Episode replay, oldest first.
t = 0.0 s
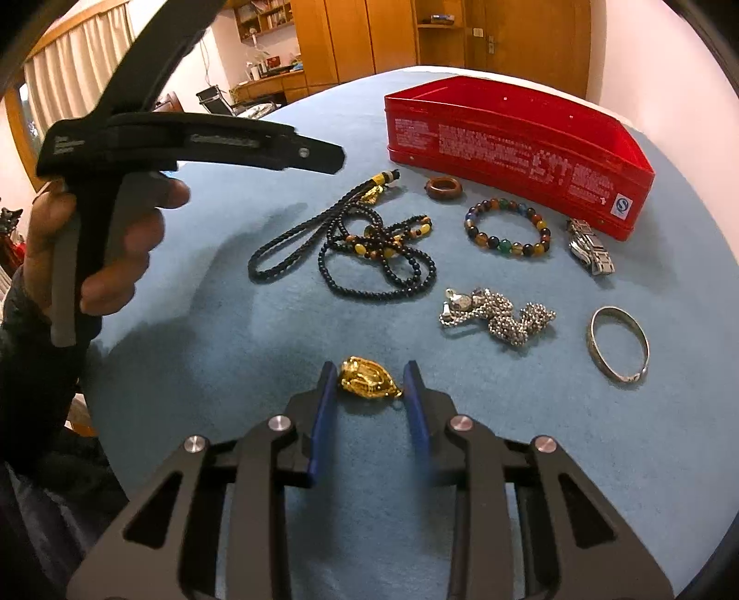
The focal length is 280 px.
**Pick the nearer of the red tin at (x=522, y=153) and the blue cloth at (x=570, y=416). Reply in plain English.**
It's the blue cloth.

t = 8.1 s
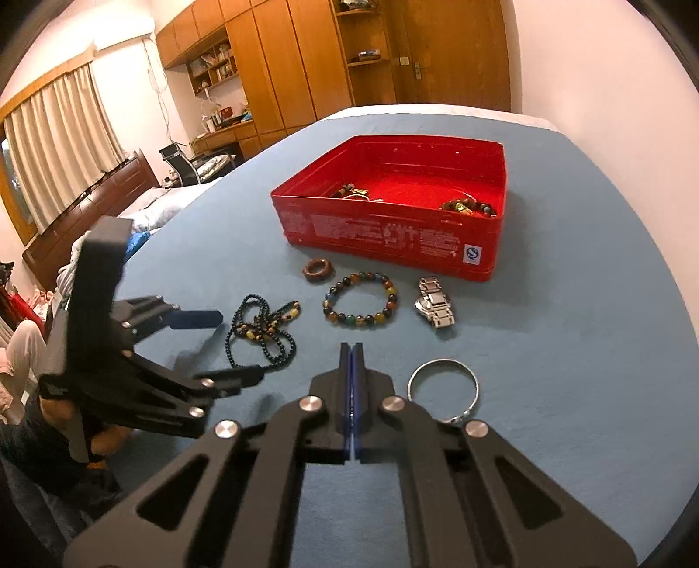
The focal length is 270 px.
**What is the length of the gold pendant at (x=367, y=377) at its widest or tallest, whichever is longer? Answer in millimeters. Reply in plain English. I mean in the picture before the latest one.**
Roughly 27 millimeters.

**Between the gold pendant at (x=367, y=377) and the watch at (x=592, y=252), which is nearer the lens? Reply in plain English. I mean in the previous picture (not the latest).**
The closer one is the gold pendant.

